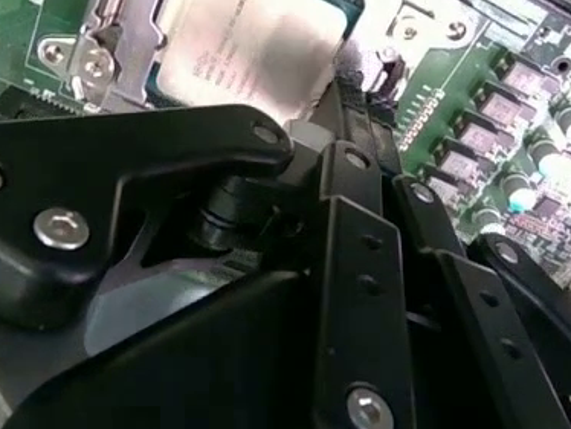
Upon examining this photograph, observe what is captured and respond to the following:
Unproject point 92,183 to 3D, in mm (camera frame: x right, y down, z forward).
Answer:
(-26, -4, 81)

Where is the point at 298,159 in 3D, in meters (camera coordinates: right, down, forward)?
(0.003, -0.011, 0.119)

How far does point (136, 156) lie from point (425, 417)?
53 mm

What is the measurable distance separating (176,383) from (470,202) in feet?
0.471

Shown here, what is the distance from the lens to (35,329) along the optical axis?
73 mm

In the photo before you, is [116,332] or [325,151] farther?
[116,332]

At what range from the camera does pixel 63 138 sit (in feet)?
0.281

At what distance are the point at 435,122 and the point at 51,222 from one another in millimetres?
126

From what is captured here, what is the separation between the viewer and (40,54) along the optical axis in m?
0.165

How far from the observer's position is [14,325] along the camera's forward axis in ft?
0.238

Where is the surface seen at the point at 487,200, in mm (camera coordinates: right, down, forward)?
(63, -4, 188)

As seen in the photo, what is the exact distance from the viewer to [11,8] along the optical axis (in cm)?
15.8

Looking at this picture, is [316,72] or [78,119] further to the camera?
[316,72]

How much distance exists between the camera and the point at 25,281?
68mm

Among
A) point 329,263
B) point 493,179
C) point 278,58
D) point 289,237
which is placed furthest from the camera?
point 493,179

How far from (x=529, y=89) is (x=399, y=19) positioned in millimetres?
40

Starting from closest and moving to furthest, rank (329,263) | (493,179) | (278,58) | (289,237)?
(329,263), (289,237), (278,58), (493,179)

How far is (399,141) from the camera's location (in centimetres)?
17.7

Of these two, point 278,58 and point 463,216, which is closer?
point 278,58

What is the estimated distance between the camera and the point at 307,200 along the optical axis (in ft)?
0.361

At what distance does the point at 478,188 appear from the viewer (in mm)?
186

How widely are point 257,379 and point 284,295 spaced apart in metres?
0.016
